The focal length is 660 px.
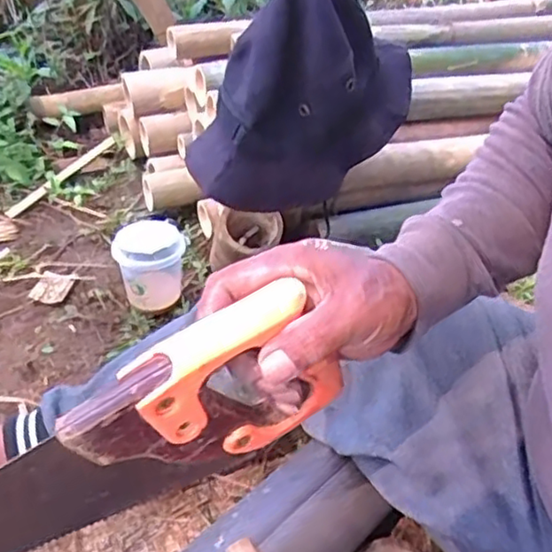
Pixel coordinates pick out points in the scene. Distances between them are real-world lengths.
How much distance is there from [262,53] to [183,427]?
423mm

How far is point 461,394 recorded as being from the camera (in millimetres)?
510

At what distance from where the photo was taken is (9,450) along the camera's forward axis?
2.096 ft

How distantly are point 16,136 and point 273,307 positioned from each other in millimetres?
898

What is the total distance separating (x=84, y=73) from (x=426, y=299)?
1005mm

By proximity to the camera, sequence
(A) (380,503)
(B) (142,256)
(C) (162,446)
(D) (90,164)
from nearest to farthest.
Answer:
(C) (162,446), (A) (380,503), (B) (142,256), (D) (90,164)

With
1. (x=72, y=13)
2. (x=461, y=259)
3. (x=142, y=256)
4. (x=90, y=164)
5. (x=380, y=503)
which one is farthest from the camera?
(x=72, y=13)

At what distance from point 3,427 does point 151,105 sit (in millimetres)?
570

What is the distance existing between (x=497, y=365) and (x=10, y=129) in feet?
2.928

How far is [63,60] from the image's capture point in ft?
3.755

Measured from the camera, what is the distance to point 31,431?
644 mm

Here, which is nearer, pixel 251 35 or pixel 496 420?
pixel 496 420

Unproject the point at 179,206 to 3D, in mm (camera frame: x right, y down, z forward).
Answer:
(-148, -106, 1009)

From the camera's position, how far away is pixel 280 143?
27.64 inches

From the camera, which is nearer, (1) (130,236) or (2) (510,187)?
(2) (510,187)

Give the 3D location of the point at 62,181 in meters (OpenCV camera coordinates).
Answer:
(-0.343, -0.152, 1.057)

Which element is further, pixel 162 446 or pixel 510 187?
pixel 510 187

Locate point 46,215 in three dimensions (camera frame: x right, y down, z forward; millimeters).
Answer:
(-357, -94, 1025)

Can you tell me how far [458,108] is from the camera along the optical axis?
1.012 m

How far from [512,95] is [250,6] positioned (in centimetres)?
51.3

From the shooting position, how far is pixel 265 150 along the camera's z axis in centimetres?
69.8

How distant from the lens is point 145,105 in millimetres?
1023

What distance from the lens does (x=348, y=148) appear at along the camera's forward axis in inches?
29.32
